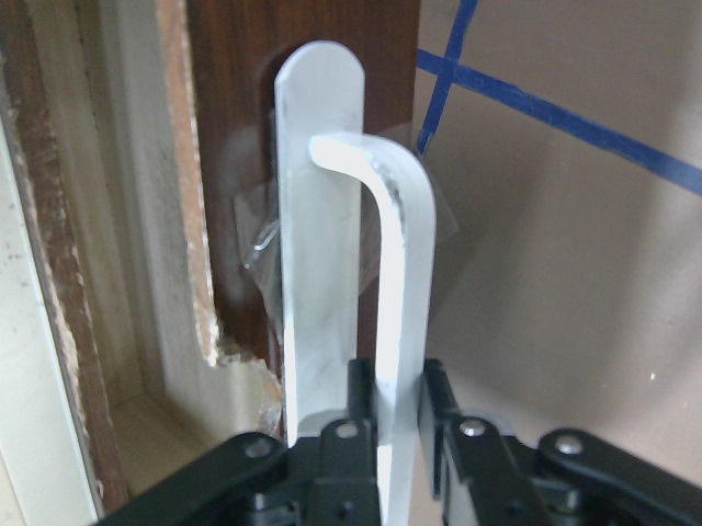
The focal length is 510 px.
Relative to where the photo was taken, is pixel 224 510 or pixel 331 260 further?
pixel 331 260

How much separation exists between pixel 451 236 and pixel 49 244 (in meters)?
0.211

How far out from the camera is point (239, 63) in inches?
4.24

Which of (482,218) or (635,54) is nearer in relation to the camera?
(635,54)

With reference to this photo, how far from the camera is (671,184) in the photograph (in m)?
0.228

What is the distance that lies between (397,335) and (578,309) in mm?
185

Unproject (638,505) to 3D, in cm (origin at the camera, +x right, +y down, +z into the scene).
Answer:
(4.8, 4.2, 8.8)

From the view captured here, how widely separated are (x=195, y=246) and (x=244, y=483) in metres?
0.053

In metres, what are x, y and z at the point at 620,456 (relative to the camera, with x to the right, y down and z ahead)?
(0.051, 0.038, 0.100)

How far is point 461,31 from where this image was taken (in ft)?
0.889

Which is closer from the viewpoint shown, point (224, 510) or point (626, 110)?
point (224, 510)

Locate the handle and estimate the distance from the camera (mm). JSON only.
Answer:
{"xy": [406, 254], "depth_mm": 115}

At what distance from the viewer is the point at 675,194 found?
0.228 m

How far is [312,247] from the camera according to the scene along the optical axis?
0.133 metres

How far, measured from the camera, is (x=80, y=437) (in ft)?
0.719

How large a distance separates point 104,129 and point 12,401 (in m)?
0.225

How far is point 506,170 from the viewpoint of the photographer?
27.8cm

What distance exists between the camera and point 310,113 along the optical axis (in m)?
0.119
